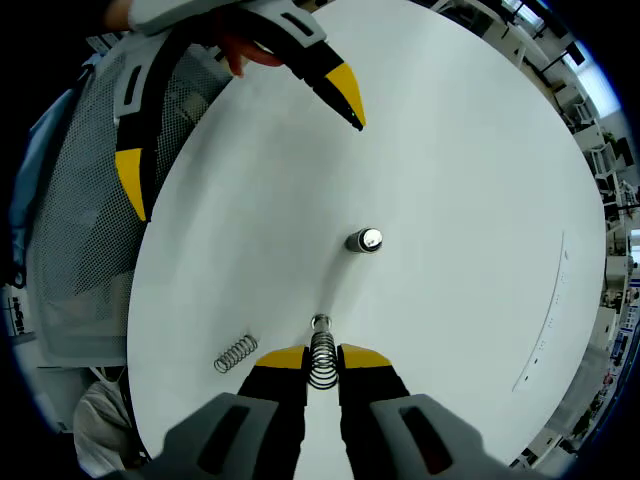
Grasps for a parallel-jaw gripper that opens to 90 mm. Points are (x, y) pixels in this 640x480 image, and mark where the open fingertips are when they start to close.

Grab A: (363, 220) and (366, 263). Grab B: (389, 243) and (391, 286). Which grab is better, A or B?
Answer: A

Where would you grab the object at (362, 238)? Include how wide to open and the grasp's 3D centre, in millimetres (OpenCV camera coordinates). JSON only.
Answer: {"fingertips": [[353, 218], [366, 267]], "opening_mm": 36, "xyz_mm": [26, -3, 151]}

